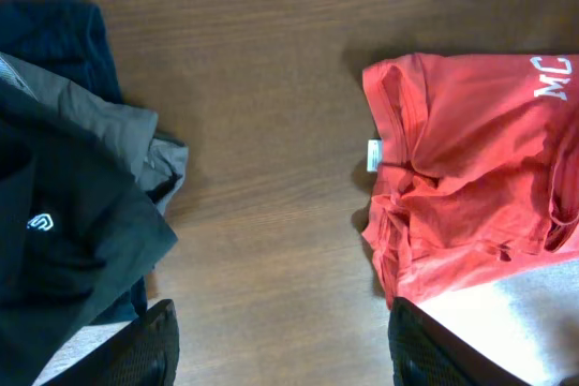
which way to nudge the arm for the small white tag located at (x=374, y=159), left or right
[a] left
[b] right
[b]
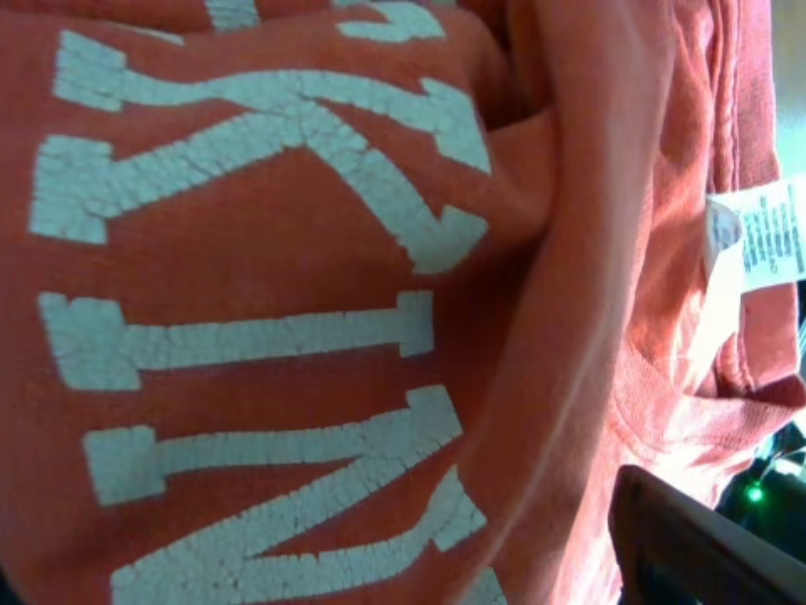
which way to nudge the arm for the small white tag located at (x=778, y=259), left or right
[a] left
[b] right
[b]
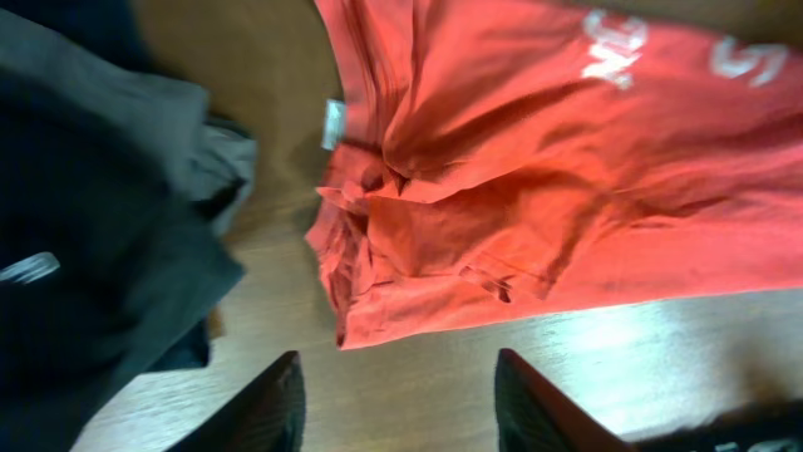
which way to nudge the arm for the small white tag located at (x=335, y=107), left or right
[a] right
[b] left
[b]
